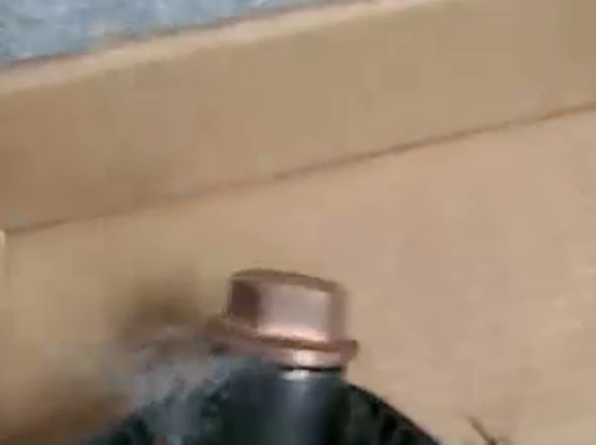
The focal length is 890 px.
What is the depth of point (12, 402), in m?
0.148
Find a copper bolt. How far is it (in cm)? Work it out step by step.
Position in the image: (286, 315)
Endpoints: (226, 307), (345, 330)
Size in pixels = sqrt((345 - 226)^2 + (330 - 307)^2) = 121 px
Real size ≈ 1.6 cm
Depth = focal length * real size / size in pixels = 890 * 1.6 / 121 = 11.8 cm
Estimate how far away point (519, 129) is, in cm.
16.5
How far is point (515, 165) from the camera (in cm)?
16.2
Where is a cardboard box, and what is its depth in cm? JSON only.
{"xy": [589, 177], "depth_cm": 16.1}
